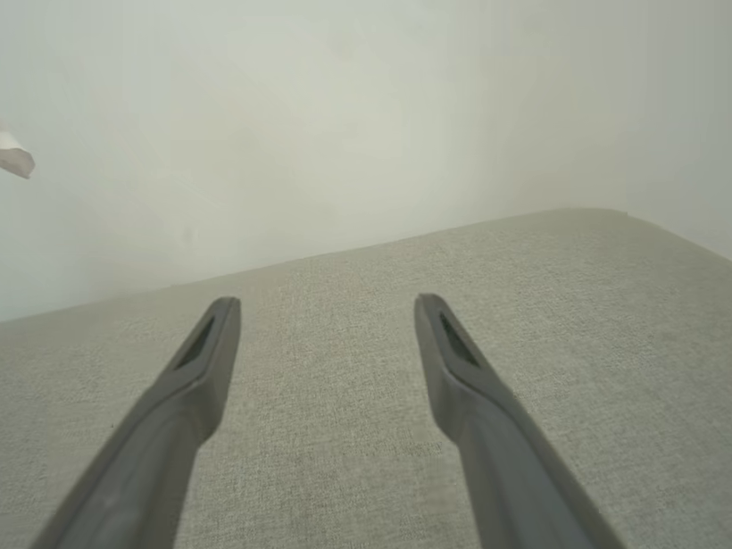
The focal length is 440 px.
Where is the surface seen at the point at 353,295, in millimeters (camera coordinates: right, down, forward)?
(-10, 17, 352)

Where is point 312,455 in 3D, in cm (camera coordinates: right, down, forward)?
(-2.7, 9.2, 21.6)

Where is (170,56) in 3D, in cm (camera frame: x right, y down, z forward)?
(-22.0, -24.5, 48.8)

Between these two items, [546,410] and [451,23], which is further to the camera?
[451,23]

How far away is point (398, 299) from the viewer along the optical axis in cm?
34.0

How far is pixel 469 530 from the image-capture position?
0.582 feet

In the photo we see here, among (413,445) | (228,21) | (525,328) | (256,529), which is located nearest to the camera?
(256,529)

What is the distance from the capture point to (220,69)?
50.1 cm

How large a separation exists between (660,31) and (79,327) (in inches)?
28.43

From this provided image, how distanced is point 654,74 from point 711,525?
0.578 meters

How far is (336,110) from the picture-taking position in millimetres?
536

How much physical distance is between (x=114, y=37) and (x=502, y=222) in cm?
46.6

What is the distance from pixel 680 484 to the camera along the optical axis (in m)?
0.184

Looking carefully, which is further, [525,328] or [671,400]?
[525,328]

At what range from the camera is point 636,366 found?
0.247m

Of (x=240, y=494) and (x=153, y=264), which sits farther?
(x=153, y=264)

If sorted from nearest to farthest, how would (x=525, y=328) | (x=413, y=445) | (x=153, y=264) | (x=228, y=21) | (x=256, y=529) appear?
(x=256, y=529) → (x=413, y=445) → (x=525, y=328) → (x=228, y=21) → (x=153, y=264)

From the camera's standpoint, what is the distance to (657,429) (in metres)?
0.209

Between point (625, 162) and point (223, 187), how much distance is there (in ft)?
1.760

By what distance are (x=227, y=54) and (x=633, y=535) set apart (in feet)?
1.793

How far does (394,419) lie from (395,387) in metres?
0.024

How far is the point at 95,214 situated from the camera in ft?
1.778

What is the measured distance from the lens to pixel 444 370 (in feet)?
0.287
